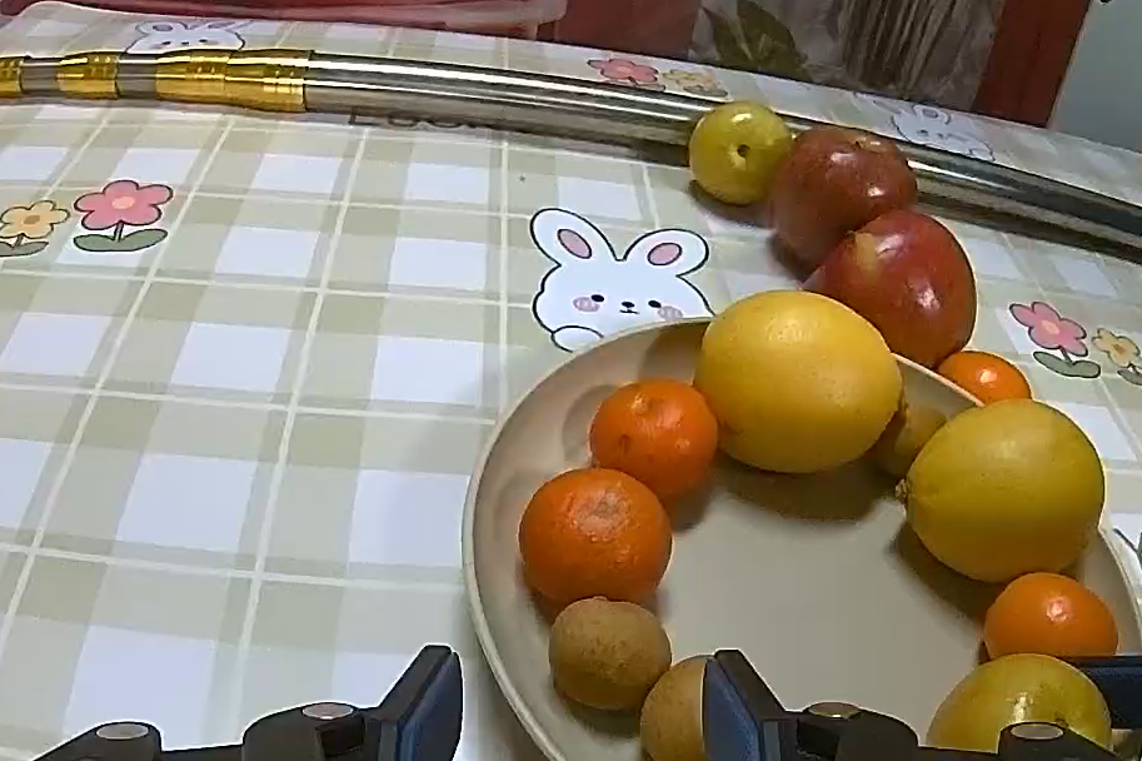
Q1. If a hook dragged the beige plate seen at 807,575 horizontally until it lined up with the picture's centre, would it move right or left?
A1. left

Q2. Which would survive longer if the image were gradually cropped from the left: the tangerine seen at 592,530 or the small yellow fruit seen at 799,383?
A2. the small yellow fruit

Q3. Would shifting the tangerine seen at 592,530 to the right, in the camera's view, reduce its clearance from the small yellow fruit seen at 799,383?
A3. yes

Q4. If you crop this photo a little at a time from the top edge, which of the tangerine seen at 592,530 or the small yellow fruit seen at 799,383 gets cut off first?
A4. the small yellow fruit

